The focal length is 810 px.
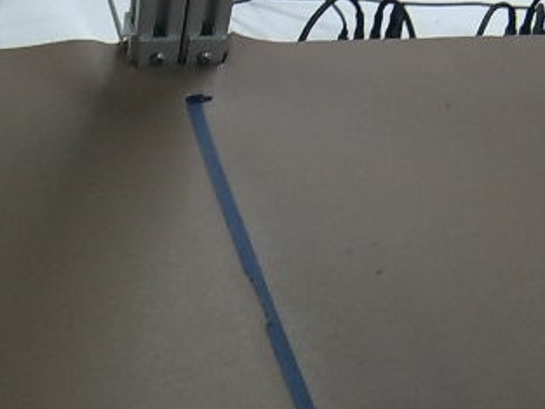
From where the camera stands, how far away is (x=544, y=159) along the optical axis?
56.6 cm

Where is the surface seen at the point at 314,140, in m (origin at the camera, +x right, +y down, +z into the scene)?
(0.027, -0.041, 0.531)

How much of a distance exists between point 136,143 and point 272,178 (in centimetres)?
8.6

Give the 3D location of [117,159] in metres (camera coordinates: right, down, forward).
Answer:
(-0.092, -0.027, 0.482)

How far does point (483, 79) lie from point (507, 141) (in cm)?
6.7

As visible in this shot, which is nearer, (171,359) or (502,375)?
(171,359)

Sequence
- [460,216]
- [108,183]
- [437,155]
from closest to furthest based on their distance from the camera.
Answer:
[108,183], [460,216], [437,155]

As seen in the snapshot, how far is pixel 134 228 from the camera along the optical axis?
1.471 feet

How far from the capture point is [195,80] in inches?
21.47

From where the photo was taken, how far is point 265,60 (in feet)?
1.894

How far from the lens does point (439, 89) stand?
59.7 centimetres

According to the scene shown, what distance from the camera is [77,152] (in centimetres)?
47.9

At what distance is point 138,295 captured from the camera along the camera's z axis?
418mm

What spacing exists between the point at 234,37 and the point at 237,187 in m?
0.145

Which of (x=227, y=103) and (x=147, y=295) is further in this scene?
(x=227, y=103)

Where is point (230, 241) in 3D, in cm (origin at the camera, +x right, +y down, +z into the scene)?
(-2.4, 2.1, 45.7)

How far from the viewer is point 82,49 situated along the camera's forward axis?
54.1 centimetres

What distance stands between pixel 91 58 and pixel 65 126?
0.068 meters

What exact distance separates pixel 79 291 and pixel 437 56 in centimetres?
34.6

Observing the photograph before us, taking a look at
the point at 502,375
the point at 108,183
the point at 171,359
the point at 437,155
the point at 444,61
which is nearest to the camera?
the point at 171,359

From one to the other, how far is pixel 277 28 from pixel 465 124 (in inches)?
10.24

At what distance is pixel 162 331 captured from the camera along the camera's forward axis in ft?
1.333

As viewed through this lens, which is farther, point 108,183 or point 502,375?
point 108,183
